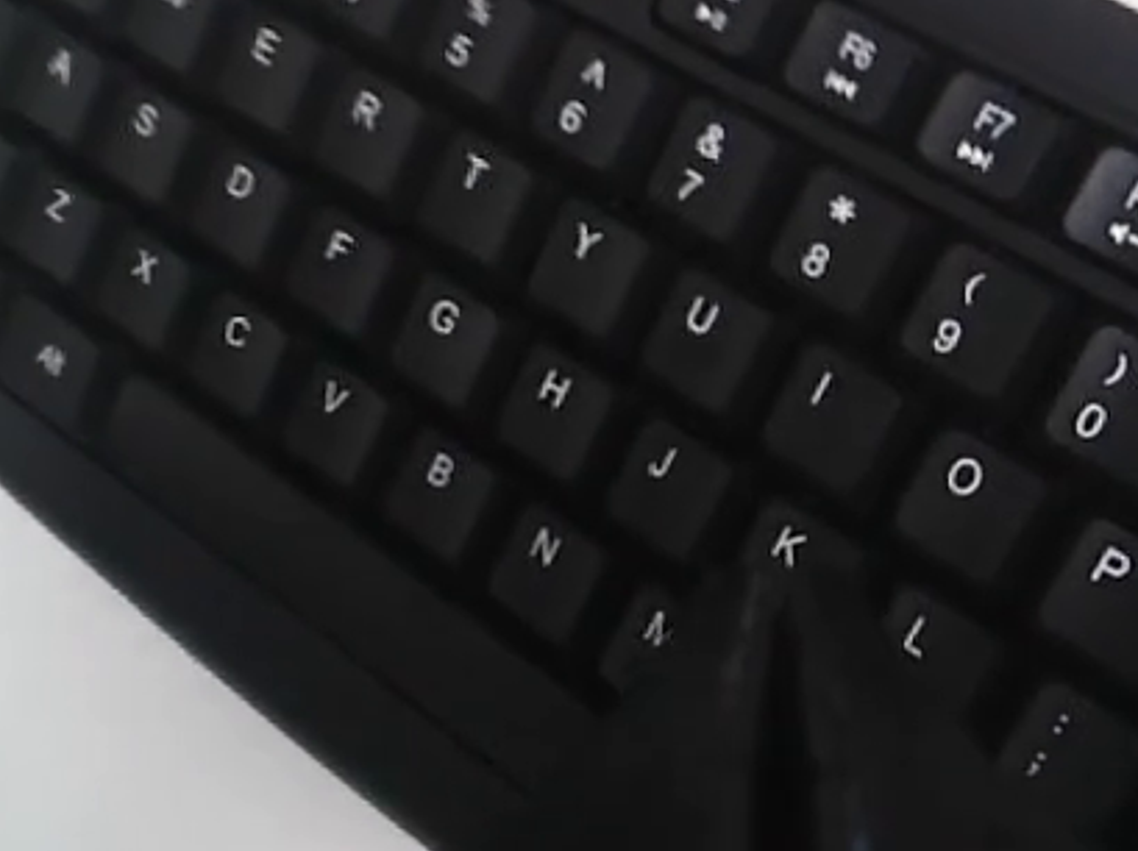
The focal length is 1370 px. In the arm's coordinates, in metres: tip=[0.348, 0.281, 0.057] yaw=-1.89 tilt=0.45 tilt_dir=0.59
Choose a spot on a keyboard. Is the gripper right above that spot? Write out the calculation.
Keyboard: at (463, 201)
Going straight down, the gripper lands at: (904, 611)
Offset right in the picture ≈ -0.063 m
Offset up in the picture ≈ 0.048 m
Picture right, in the arm's axes = (cos(yaw), sin(yaw)) = (cos(-1.89), sin(-1.89)) = (-0.314, -0.949)
Picture up, in the arm's axes = (-sin(yaw), cos(yaw)) = (0.949, -0.314)
Move = offset right · picture right + offset up · picture up = -0.063 · (-0.314, -0.949) + 0.048 · (0.949, -0.314) = (0.065, 0.045) m
Target = tip + move = (0.348, 0.281) + (0.065, 0.045) = (0.413, 0.326) m
Distance to move = √(0.065² + 0.045²) = 0.079 m
Lined up (within 0.02 m)? 0.079 ≥ 0.02, so no
